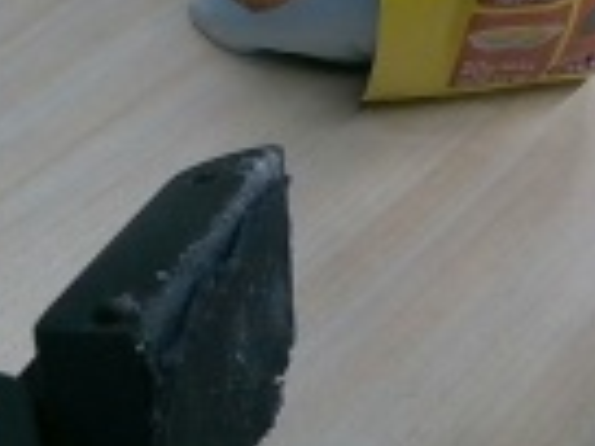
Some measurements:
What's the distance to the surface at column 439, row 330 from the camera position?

That's 15.3 cm.

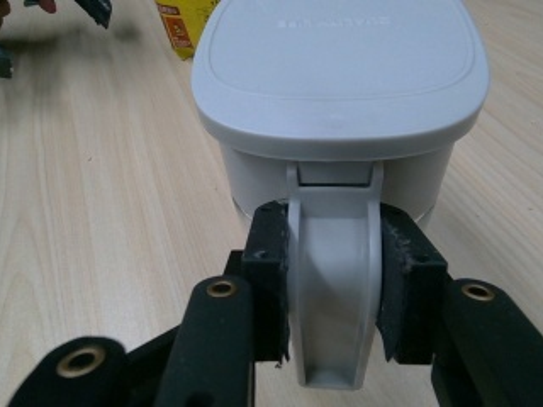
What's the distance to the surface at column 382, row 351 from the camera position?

That's 15.4 cm.

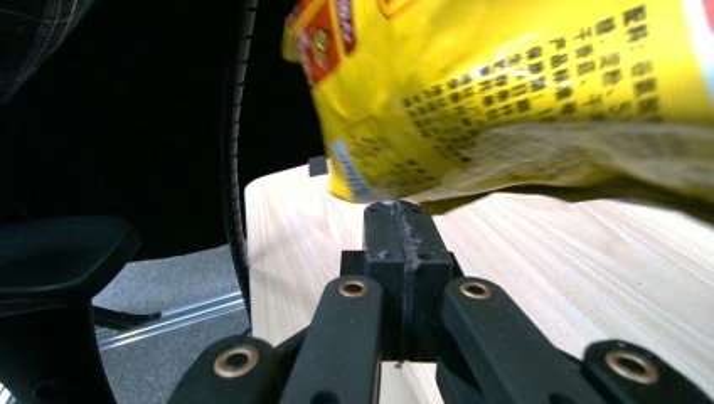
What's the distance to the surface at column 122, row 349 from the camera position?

That's 109.7 cm.

